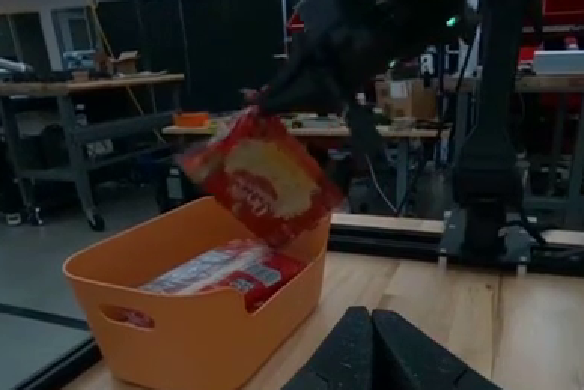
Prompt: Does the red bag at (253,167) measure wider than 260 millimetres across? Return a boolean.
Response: false

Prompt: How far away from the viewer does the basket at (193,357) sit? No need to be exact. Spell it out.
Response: four hundred twenty-six millimetres

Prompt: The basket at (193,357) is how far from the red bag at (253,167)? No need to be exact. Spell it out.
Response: one hundred ninety-six millimetres

